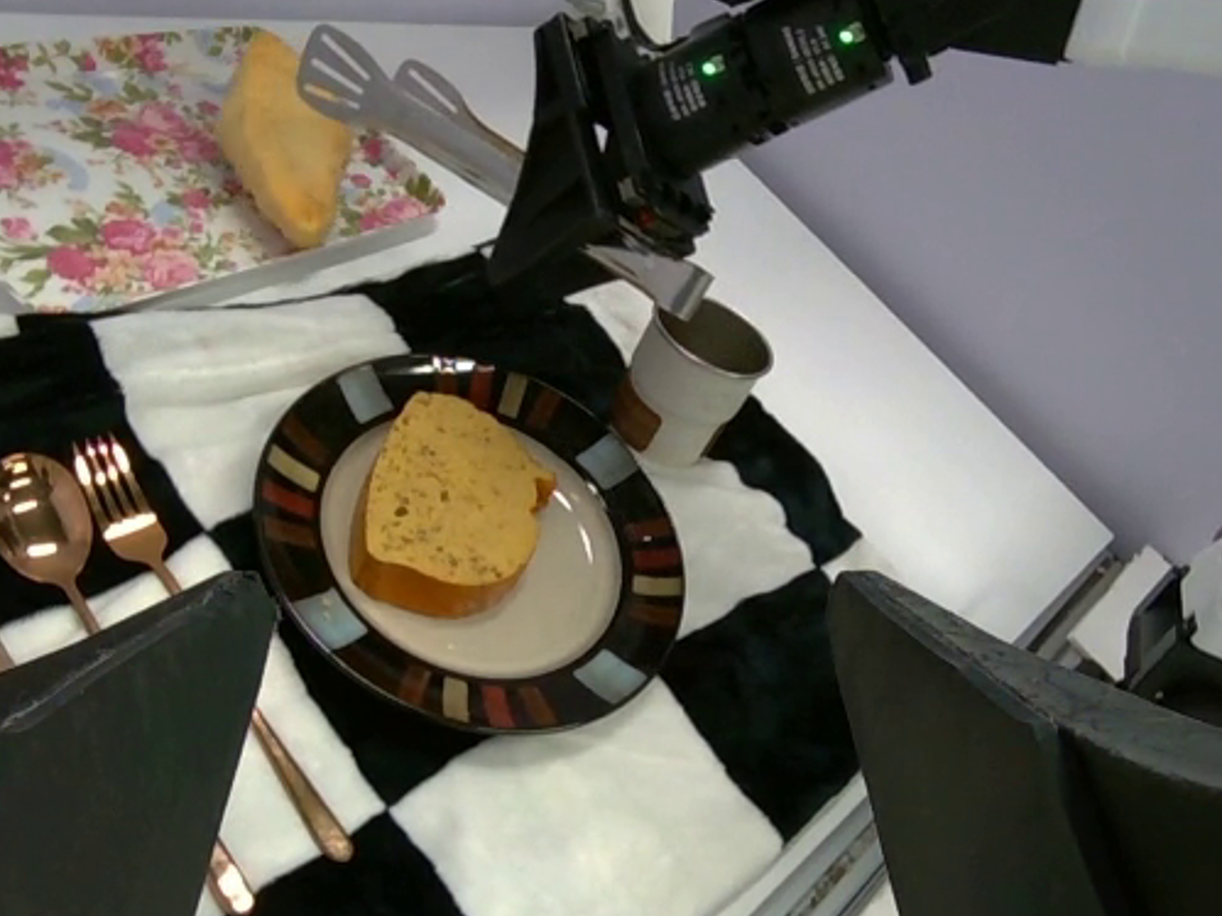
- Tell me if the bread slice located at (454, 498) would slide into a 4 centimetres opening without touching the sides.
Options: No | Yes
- No
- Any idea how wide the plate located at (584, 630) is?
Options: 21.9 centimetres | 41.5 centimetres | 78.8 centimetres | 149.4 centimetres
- 21.9 centimetres
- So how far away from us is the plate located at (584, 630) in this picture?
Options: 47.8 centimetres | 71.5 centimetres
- 47.8 centimetres
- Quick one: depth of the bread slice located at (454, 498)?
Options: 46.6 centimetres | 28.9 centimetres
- 46.6 centimetres
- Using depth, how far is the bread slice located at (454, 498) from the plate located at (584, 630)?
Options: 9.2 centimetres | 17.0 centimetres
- 9.2 centimetres
